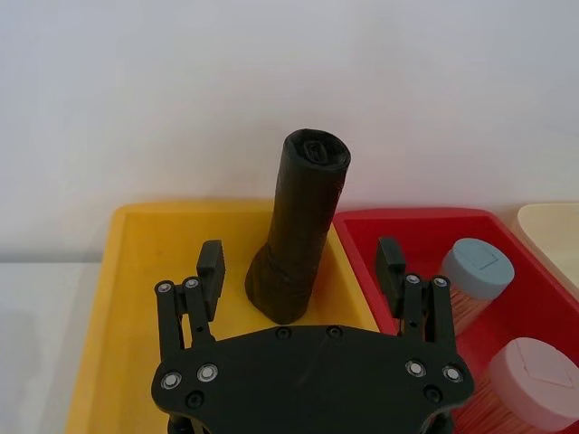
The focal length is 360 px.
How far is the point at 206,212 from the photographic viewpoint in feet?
1.093

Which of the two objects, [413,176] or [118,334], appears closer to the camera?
[118,334]

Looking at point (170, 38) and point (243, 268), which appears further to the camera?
point (243, 268)

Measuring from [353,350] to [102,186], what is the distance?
0.977ft

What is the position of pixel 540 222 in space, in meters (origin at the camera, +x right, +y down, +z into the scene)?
(0.282, 0.005, 0.394)

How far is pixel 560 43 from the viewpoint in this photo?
0.932ft

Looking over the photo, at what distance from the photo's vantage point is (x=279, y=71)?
28.0 cm

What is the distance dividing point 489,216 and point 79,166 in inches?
16.45

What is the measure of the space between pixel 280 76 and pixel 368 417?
25.2 cm

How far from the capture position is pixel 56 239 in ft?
1.171

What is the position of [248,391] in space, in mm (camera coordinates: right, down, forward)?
(-12, 50, 102)

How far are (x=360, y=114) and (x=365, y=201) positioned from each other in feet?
0.337

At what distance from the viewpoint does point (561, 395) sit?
215mm

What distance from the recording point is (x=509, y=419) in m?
0.230

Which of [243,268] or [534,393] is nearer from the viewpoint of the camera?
[534,393]

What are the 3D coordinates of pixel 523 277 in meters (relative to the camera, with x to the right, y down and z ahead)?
(0.232, 0.058, 0.348)

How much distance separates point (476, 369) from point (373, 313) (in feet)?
0.448

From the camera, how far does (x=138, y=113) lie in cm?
28.9

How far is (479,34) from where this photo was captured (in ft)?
0.903

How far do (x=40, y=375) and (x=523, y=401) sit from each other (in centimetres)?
33.7

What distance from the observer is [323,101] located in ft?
0.988
